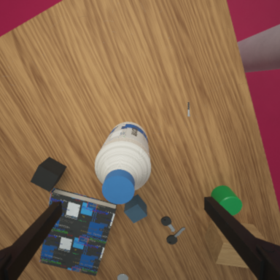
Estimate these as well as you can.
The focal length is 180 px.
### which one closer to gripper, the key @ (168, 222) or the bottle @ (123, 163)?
the bottle

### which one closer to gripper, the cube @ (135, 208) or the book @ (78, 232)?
the cube

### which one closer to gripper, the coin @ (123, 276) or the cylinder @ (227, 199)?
the cylinder

